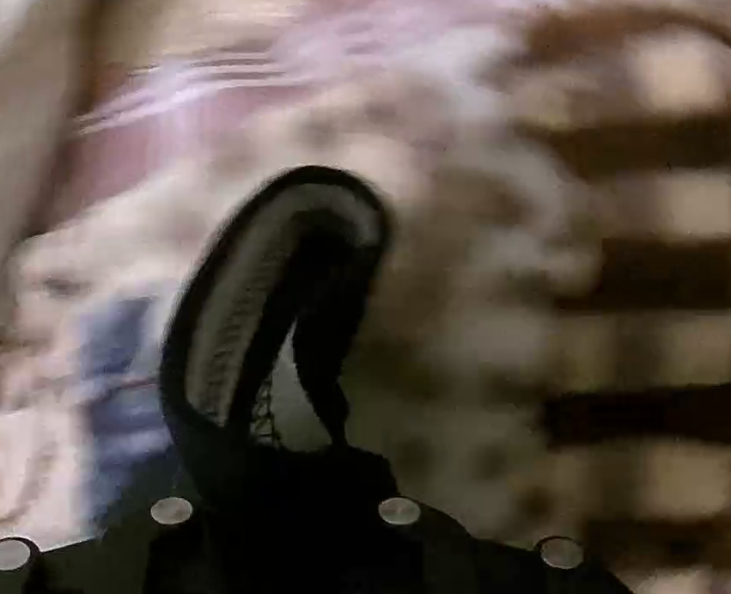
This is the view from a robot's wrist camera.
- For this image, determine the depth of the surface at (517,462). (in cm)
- 11 cm
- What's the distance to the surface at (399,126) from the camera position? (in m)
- 0.14 m
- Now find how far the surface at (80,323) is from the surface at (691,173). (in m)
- 0.22 m
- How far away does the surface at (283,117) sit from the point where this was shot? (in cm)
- 16 cm
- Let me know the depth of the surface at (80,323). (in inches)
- 8 in
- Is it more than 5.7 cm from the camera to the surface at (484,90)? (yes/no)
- yes
